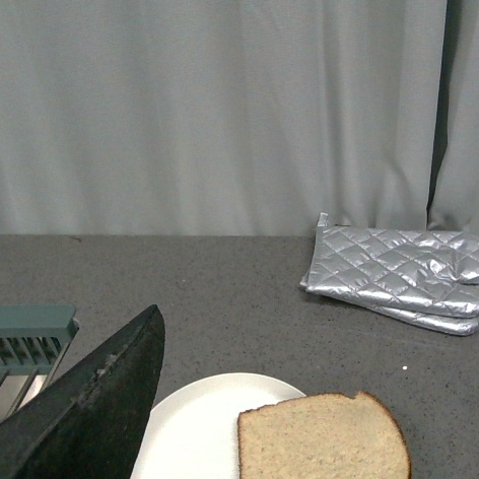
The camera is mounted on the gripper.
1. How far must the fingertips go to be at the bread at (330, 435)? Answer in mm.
approx. 270 millimetres
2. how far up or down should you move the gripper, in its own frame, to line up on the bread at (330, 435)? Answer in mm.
down 236 millimetres
